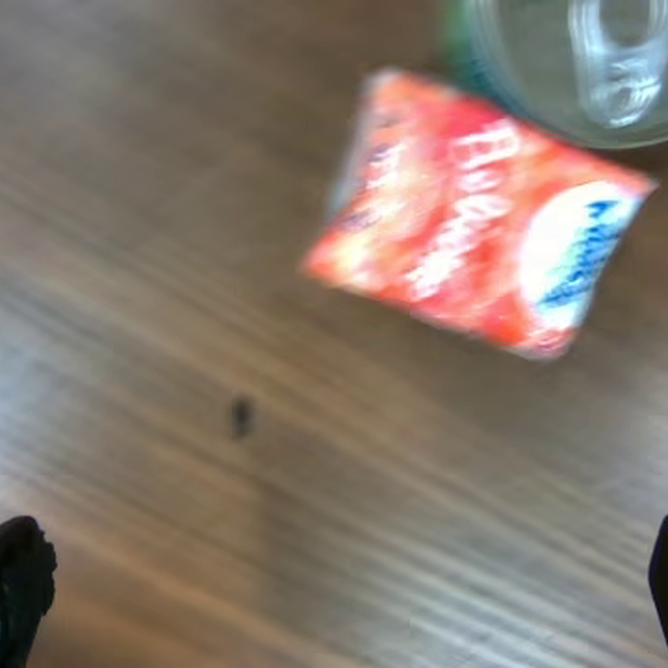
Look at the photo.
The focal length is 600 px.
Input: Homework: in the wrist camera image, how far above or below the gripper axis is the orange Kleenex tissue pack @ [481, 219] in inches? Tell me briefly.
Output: The orange Kleenex tissue pack @ [481, 219] is 1.4 inches up.
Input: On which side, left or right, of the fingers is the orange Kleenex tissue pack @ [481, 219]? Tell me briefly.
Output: Right, judging by the image.
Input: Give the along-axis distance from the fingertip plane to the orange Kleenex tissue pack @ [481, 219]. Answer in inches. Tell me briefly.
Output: Looks like 2.6 inches.
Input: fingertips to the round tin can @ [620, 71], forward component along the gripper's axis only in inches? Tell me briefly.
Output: 3.1 inches along the approach axis.
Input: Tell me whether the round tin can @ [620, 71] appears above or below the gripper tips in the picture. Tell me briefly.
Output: The round tin can @ [620, 71] appears above the gripper tips in the picture.
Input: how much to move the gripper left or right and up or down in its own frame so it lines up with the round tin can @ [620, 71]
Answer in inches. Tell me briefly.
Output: It's 2.4 inches right and 2.6 inches up.
